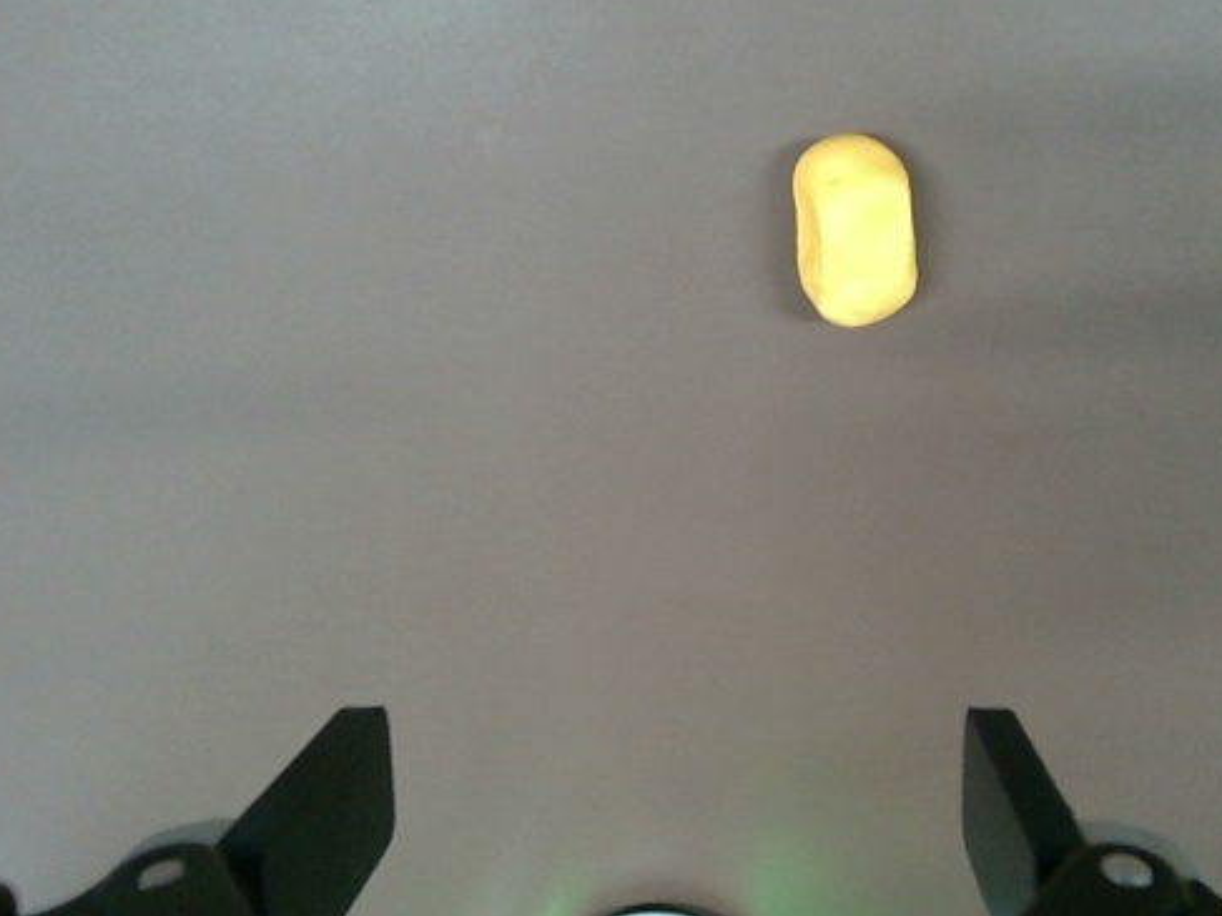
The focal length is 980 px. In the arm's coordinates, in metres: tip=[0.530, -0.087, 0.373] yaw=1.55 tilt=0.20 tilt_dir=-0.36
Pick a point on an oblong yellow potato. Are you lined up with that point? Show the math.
Oblong yellow potato: pixel (851, 186)
Going straight down, the gripper lands at: (765, 333)
Offset right in the picture ≈ 0.043 m
Offset up in the picture ≈ 0.079 m
Picture right, in the arm's axes = (cos(yaw), sin(yaw)) = (cos(1.55), sin(1.55)) = (0.021, 1.000)
Picture up, in the arm's axes = (-sin(yaw), cos(yaw)) = (-1.000, 0.021)
Move = offset right × picture right + offset up × picture up = 0.043 × (0.021, 1.000) + 0.079 × (-1.000, 0.021) = (-0.078, 0.045) m
Target = tip + move = (0.530, -0.087) + (-0.078, 0.045) = (0.452, -0.042) m
Length of the move = √((-0.078)² + 0.045²) = 0.090 m
Lined up (within 0.02 m)? 0.090 ≥ 0.02, so no
